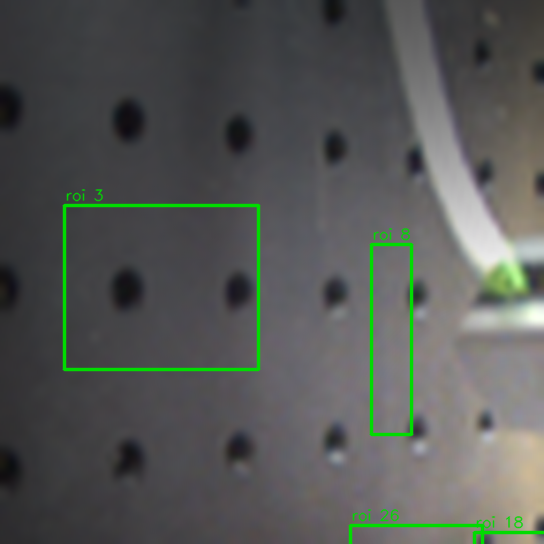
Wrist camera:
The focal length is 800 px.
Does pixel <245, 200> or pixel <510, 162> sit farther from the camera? pixel <510, 162>
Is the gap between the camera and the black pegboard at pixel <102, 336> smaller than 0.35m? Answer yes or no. yes
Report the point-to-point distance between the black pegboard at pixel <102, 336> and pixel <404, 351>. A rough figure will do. 0.08m
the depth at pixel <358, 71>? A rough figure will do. 0.18m
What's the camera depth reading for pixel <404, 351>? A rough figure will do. 0.19m
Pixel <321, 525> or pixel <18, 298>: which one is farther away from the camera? pixel <321, 525>
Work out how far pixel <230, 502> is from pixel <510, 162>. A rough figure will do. 0.11m
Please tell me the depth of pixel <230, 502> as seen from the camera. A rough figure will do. 0.16m
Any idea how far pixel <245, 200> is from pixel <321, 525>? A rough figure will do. 0.06m
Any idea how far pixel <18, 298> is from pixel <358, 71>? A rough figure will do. 0.09m
